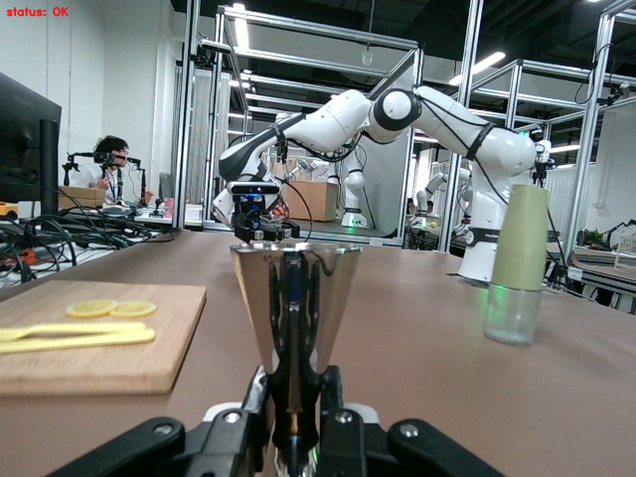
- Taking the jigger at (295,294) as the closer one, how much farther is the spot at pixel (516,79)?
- Around 214.8 centimeters, I think.
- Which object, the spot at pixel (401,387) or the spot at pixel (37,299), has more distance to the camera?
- The spot at pixel (37,299) sits farther back.
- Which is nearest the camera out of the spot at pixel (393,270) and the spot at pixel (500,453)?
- The spot at pixel (500,453), it seems.
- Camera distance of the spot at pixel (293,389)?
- I'd estimate 12.4 centimeters.
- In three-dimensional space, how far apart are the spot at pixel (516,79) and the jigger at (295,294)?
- About 263.3 centimeters.
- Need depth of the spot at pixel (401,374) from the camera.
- Close to 42.3 centimeters.
